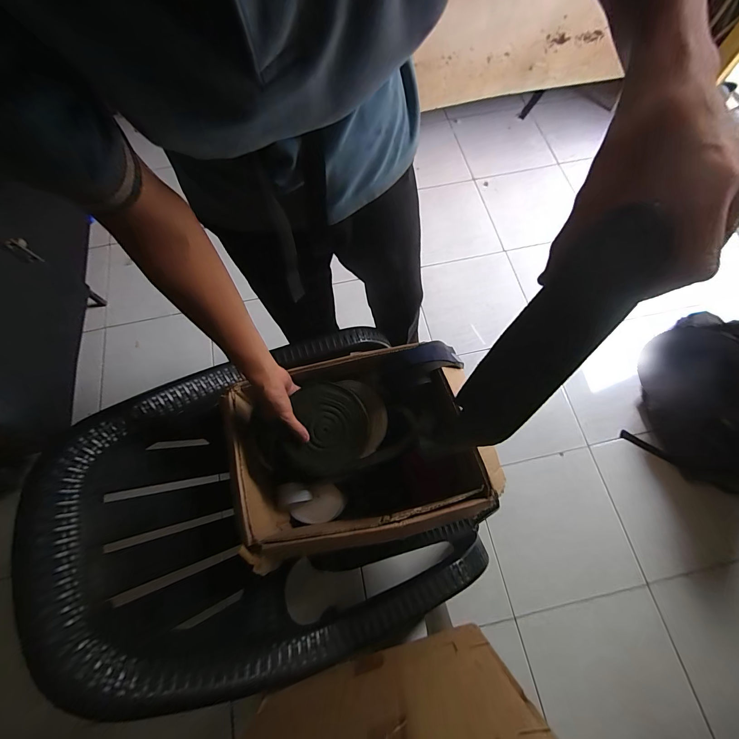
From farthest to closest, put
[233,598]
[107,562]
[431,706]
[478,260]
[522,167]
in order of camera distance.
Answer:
[522,167], [478,260], [233,598], [107,562], [431,706]

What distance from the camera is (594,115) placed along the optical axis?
160.0cm

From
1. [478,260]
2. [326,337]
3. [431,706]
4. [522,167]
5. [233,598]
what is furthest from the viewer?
[522,167]

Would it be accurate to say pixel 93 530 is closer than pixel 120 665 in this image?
No

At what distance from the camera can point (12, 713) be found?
39.78 inches

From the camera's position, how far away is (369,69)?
10.14 inches

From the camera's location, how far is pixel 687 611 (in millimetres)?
952

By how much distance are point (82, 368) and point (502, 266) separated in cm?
159.0

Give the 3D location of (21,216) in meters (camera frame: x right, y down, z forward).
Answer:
(-1.022, -0.449, 0.995)

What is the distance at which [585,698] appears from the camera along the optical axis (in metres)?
0.92

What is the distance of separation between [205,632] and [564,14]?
6.538ft

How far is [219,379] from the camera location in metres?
0.68

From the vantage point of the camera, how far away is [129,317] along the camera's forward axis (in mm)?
1385

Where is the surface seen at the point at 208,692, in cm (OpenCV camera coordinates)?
(-20.6, 41.4, 43.3)

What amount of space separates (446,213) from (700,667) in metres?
1.69

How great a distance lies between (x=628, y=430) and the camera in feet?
3.71

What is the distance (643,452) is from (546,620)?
60.9 cm

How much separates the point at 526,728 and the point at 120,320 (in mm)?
1631

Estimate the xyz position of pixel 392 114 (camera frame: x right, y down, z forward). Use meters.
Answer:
(0.029, -0.321, 0.427)

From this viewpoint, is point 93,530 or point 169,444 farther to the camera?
point 169,444

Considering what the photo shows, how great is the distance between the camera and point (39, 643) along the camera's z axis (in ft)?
1.25

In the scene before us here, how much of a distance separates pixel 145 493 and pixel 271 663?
31.9 cm

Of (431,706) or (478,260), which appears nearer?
(431,706)
